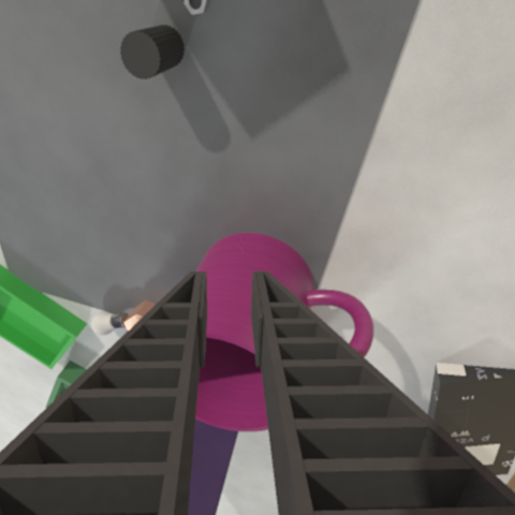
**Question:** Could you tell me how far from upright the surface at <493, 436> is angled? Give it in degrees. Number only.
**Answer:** 75

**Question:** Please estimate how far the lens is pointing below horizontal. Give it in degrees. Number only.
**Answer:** 52

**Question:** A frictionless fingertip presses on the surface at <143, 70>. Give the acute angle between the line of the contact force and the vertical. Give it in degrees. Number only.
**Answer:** 0

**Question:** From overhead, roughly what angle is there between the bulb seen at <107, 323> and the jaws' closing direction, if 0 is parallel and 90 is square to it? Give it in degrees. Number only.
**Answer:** 25

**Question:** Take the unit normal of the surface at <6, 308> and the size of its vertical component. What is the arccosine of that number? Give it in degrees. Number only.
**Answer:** 0

